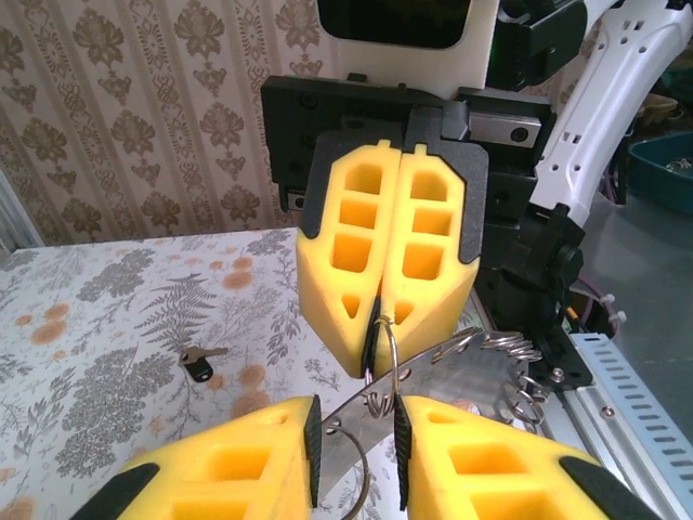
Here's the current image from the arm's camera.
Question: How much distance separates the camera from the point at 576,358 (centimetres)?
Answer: Around 42.5 cm

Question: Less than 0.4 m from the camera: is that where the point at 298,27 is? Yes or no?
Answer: No

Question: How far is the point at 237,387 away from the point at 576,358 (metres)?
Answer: Around 0.348 m

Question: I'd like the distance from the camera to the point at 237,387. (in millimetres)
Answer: Around 436 mm

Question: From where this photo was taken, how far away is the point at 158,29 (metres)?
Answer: Around 0.574 m

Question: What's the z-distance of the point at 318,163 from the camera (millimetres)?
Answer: Around 126 mm

